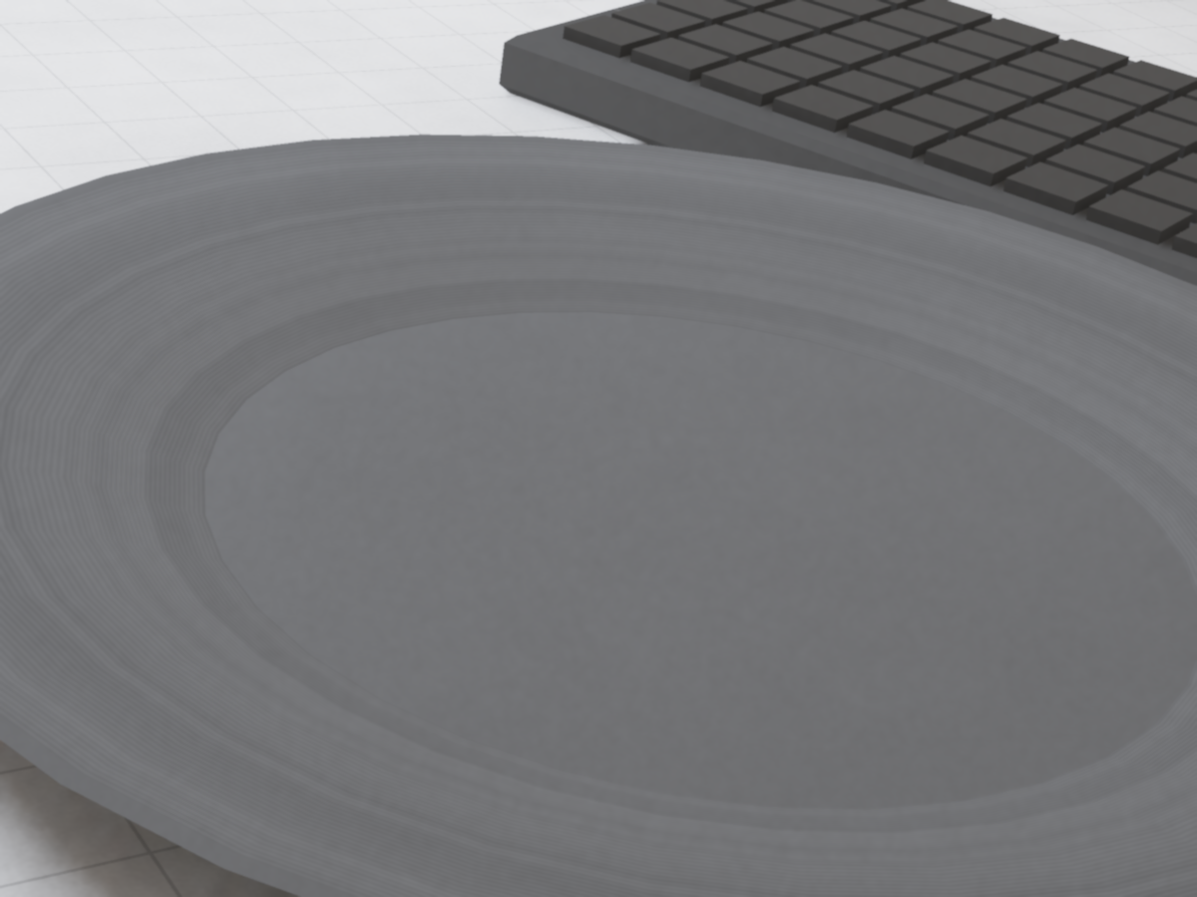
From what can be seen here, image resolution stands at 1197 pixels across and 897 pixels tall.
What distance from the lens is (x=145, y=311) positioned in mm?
406

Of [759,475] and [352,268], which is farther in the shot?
[352,268]

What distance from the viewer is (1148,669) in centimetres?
35.8

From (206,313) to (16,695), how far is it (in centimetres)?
13.2

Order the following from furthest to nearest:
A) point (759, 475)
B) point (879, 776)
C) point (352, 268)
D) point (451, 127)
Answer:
point (451, 127) > point (352, 268) > point (759, 475) > point (879, 776)

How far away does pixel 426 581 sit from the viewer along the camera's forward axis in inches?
13.87

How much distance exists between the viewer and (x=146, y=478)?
14.29 inches

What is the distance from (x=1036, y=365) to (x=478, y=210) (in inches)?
4.26

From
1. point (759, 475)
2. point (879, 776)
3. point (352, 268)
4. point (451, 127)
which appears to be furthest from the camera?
point (451, 127)

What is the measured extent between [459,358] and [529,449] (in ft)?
0.11

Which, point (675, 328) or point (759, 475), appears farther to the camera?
point (675, 328)

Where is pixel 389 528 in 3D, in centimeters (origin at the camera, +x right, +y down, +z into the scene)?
(-3.1, 1.2, 36.5)

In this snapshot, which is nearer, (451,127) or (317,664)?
(317,664)

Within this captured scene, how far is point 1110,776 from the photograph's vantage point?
1.074 feet

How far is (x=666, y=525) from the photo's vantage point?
14.86 inches

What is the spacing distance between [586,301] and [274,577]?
120 mm

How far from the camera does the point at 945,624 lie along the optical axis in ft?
1.19

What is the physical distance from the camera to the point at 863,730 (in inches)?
13.09

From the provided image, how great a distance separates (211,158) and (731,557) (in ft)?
0.47

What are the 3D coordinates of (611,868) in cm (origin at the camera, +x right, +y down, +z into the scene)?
(0.2, 4.8, 28.3)

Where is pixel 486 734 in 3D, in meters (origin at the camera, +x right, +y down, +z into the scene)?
(-0.015, 0.037, 0.319)

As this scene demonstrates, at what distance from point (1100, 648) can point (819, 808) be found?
6.8 cm

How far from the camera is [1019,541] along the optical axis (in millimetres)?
389
